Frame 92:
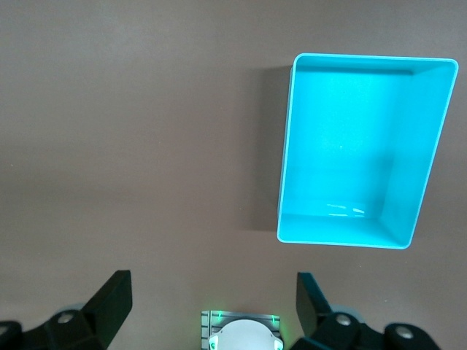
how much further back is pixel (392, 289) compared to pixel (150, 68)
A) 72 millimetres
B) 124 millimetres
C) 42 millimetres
B) 124 millimetres
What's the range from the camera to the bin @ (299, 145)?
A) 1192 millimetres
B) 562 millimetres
B) 562 millimetres
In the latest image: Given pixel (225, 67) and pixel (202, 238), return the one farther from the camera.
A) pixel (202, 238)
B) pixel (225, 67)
A) pixel (202, 238)
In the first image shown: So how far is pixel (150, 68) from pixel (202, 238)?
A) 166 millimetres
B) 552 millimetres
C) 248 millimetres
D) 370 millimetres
D) 370 millimetres
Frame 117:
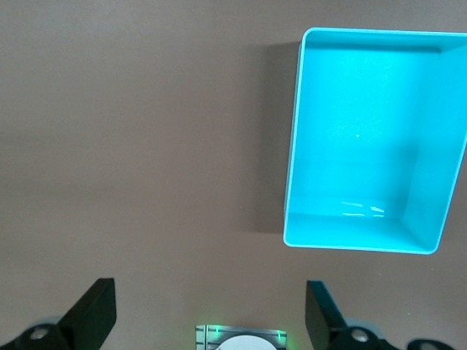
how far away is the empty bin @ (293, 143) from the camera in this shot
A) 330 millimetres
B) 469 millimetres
B) 469 millimetres
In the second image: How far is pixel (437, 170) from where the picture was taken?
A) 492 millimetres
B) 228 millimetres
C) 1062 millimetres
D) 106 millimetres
A) 492 millimetres
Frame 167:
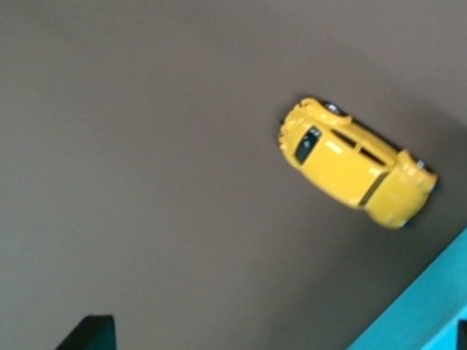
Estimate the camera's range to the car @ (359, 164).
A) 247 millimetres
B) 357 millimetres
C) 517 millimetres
B) 357 millimetres
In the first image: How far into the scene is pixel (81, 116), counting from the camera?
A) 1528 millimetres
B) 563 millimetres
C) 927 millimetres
B) 563 millimetres
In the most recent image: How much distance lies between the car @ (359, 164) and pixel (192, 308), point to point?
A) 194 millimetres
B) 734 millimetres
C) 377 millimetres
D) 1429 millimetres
A) 194 millimetres
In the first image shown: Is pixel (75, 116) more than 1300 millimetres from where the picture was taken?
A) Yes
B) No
B) No
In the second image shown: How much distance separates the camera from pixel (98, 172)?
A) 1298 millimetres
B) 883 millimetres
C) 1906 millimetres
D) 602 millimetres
D) 602 millimetres
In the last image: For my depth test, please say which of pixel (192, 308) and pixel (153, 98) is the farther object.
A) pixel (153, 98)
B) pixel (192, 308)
B) pixel (192, 308)
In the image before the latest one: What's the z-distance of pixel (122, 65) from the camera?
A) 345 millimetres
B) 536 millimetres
B) 536 millimetres
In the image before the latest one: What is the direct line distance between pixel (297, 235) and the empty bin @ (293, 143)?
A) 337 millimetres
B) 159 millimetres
B) 159 millimetres
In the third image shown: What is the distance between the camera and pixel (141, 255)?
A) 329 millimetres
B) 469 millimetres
B) 469 millimetres
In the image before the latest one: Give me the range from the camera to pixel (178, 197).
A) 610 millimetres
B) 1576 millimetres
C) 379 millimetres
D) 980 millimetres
A) 610 millimetres
